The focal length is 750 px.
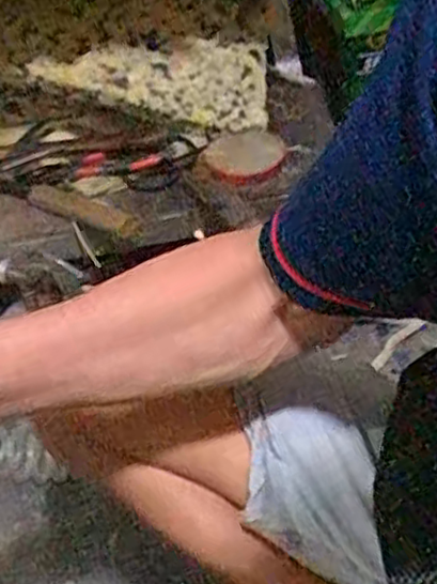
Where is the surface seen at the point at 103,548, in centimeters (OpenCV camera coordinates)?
(-12.4, 27.5, 79.8)

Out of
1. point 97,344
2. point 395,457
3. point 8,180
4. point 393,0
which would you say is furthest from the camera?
point 393,0

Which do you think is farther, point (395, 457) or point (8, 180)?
point (8, 180)

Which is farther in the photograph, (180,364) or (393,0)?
(393,0)

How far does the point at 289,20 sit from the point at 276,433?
82.5 cm

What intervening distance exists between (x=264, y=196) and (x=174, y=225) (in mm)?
123

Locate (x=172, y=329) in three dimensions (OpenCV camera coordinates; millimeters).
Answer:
(-26, 21, 420)

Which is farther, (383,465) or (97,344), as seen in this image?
(383,465)

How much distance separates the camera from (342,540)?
507mm

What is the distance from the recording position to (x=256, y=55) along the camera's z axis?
109.8cm

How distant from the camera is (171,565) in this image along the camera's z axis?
77.0cm

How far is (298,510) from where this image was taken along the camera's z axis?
506 mm

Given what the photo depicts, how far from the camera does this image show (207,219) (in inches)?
36.98

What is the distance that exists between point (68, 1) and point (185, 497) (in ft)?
2.039

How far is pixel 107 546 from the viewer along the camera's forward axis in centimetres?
79.9

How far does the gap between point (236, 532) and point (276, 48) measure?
80.6 cm

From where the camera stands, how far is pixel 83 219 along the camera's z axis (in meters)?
0.919

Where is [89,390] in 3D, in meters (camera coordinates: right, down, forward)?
(-0.072, 0.055, 0.414)

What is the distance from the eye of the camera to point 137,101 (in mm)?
980

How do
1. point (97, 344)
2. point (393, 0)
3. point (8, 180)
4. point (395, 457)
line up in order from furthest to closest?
point (393, 0) > point (8, 180) > point (395, 457) > point (97, 344)

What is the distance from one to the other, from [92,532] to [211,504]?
1.059 ft

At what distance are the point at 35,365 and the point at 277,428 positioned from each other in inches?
7.20

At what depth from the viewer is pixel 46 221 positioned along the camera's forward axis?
3.046 ft
